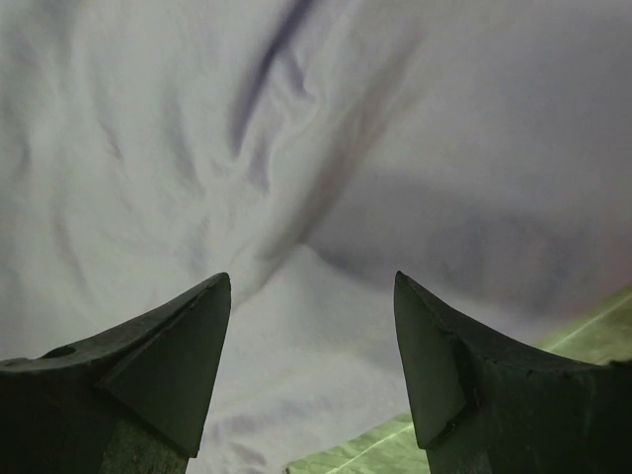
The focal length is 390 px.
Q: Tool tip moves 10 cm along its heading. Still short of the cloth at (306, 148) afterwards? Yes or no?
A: no
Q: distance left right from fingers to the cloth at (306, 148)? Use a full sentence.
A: Compared with the fingertips, the cloth at (306, 148) sits off to the side by 0.2 cm to the left.
